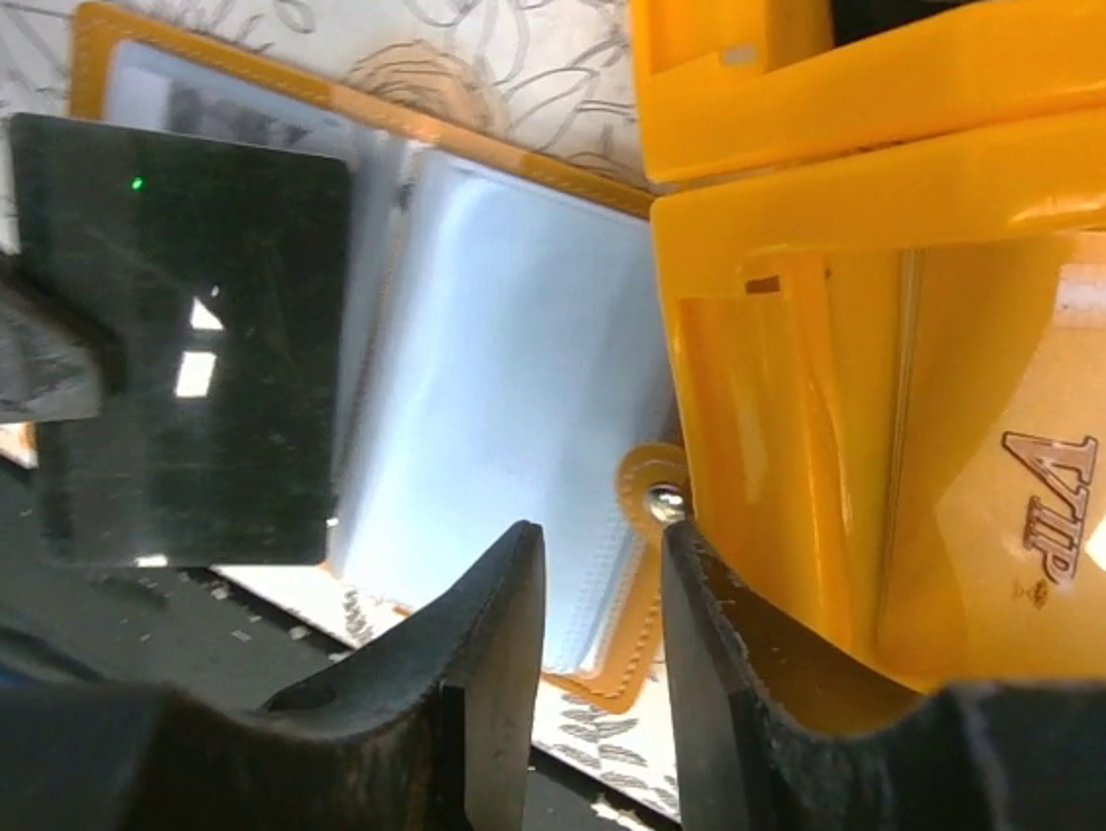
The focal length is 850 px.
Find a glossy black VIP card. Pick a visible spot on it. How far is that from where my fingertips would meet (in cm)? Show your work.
Where the fingertips would meet: pixel (601, 542), depth ≈ 14.9 cm
Glossy black VIP card: pixel (184, 231), depth ≈ 15.0 cm
Ahead = object depth − fingertip depth = 15.0 − 14.9 = 0.1 cm
Right of the fingertips ≈ -7.4 cm
Down from the fingertips ≈ -5.5 cm
Total distance = √(ahead² + right² + down²) = √(0.1² + (-7.4)² + (-5.5)²) = 9.2 cm
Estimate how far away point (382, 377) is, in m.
0.18
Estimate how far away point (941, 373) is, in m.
0.15
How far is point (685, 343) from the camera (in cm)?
12.7
